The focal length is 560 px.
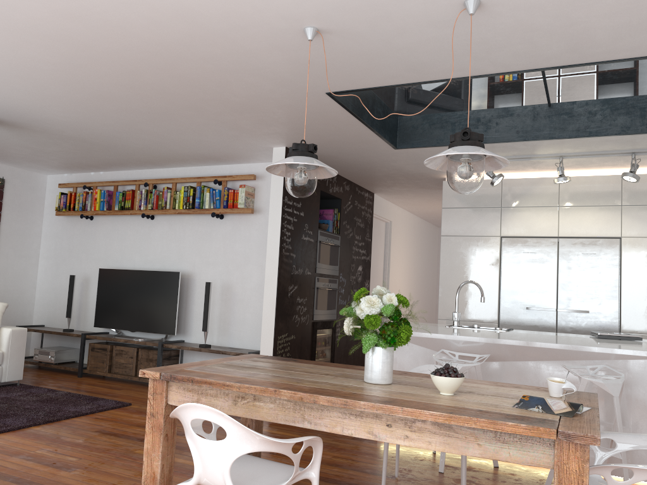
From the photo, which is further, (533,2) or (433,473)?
(433,473)

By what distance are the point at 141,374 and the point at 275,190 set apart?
10.0ft

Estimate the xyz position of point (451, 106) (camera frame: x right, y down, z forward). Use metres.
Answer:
(1.12, -1.19, 4.88)

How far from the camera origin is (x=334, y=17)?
2.80 meters

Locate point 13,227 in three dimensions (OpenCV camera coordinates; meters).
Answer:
(-3.95, -0.19, 7.15)

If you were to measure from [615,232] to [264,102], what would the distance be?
3.65 metres

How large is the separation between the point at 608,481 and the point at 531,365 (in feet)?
6.47

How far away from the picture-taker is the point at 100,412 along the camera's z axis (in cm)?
481

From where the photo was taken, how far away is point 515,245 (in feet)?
19.2

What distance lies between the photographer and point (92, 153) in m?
6.15

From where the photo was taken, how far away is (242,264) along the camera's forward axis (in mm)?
6100

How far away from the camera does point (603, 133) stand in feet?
14.7

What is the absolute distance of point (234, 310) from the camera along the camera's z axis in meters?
6.09

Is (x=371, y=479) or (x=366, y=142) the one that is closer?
(x=371, y=479)

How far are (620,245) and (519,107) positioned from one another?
190 cm

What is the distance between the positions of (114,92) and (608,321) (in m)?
4.85

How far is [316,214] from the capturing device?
601cm

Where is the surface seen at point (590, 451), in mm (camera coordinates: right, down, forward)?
(1768, 1383, 3710)

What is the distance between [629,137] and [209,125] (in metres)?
3.47

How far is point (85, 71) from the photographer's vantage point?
3.73 m

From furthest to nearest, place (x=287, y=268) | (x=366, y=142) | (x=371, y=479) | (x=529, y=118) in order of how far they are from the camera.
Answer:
(x=287, y=268)
(x=366, y=142)
(x=529, y=118)
(x=371, y=479)

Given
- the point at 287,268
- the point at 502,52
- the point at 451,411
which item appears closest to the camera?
the point at 451,411

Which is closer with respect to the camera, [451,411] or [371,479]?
[451,411]
